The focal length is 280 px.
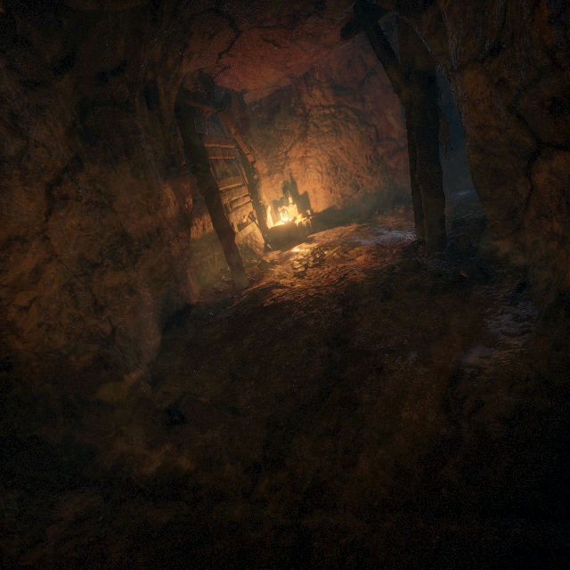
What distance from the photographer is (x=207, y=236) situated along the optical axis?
7.21 metres

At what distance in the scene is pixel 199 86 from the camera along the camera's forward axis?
256 inches

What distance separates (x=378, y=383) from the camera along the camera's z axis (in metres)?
2.79

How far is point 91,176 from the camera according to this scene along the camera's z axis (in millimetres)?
4000

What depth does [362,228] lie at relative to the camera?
26.0ft

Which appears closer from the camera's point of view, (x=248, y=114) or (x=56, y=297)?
(x=56, y=297)

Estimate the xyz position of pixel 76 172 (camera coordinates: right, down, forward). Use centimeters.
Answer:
(-275, -148, 375)

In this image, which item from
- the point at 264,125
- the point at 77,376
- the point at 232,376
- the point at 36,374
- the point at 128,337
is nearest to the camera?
the point at 36,374

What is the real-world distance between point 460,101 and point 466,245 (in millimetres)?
2360

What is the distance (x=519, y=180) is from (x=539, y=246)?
82 centimetres

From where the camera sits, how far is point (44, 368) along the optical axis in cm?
277

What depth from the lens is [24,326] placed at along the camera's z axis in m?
2.70

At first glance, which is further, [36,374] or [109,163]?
[109,163]

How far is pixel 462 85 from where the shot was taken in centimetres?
358

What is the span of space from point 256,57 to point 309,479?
7.42 meters

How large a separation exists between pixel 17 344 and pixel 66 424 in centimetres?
92

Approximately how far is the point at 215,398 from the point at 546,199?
4122mm

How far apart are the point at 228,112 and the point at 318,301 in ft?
17.9

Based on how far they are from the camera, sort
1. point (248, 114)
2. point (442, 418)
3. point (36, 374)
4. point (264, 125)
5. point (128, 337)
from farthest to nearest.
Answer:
point (264, 125) → point (248, 114) → point (128, 337) → point (36, 374) → point (442, 418)

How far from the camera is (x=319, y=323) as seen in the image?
4.09 m

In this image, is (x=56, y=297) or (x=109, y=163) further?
(x=109, y=163)

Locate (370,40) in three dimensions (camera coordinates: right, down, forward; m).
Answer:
(1.44, -4.15, 4.84)

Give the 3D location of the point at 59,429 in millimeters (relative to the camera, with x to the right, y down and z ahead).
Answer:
(-2237, 1434, 2824)
